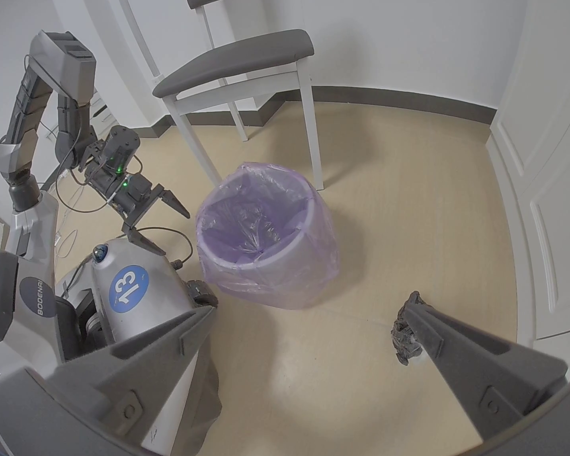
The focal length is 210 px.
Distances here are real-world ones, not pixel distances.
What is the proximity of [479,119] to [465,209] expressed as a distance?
0.64 meters

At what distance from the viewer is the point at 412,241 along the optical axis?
50.6 centimetres

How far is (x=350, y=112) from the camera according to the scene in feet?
2.93

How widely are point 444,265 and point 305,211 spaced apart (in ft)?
1.36

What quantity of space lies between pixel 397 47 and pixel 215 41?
780 mm

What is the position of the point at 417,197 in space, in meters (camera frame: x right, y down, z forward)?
(0.418, -0.089, 0.568)

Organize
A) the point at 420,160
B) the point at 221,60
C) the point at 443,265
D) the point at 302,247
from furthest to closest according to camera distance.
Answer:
the point at 420,160 → the point at 443,265 → the point at 221,60 → the point at 302,247

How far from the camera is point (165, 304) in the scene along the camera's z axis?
0.32 meters

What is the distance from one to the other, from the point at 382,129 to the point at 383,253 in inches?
23.01

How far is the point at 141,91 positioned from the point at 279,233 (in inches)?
51.45

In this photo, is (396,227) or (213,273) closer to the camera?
(213,273)

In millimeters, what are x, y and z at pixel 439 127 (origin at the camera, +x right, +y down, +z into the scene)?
(699, -448, 712)

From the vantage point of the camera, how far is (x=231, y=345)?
48.6 centimetres

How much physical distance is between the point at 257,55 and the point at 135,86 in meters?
1.14

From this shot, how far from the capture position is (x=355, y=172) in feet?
2.23

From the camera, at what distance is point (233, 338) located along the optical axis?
495 mm

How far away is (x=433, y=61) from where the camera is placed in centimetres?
58.2

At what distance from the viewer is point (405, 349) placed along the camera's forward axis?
319 mm

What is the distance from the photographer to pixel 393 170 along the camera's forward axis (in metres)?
0.65

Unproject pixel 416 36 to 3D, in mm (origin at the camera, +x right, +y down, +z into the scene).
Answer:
(529, -791, 528)

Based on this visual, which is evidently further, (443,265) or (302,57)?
(443,265)

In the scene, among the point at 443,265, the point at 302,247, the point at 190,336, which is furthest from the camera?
the point at 443,265
